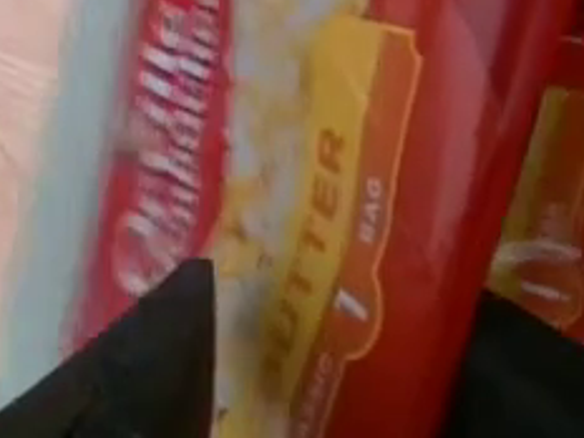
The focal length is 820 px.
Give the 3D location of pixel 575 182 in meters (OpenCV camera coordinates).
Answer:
(0.039, -0.005, 0.118)

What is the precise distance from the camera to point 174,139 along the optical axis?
0.467ft

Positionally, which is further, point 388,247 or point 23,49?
point 23,49

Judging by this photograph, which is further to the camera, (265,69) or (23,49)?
(23,49)

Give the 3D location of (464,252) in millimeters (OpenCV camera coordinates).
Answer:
(16, 3, 80)

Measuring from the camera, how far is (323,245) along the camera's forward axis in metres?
0.094

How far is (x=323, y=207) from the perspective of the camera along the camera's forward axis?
0.311 feet

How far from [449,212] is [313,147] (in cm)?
2.4

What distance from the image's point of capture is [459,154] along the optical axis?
0.079 metres

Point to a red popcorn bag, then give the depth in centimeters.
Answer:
(346, 99), 9.4 centimeters

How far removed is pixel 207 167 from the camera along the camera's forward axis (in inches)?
5.24

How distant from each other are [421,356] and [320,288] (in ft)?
0.049

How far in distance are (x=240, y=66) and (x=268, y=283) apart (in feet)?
0.122

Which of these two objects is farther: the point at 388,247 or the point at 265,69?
the point at 265,69

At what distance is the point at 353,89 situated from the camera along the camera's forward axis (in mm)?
93

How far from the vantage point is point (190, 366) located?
0.079 meters

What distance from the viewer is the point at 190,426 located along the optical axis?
0.265 ft
